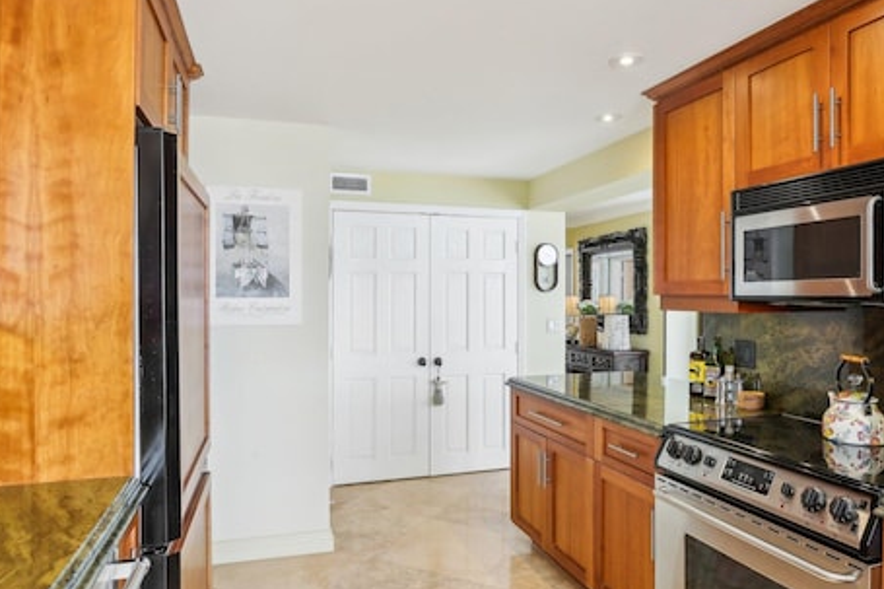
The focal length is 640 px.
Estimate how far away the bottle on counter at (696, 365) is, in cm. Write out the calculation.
Endpoints: (699, 336), (696, 394)
Actual span ≈ 27.4 cm
Span in the image = √((699 − 696)² + (394 − 336)²) = 58 px
Distance = focal length × actual span / span in the image = 640 × 27.4 / 58 = 302.3 cm
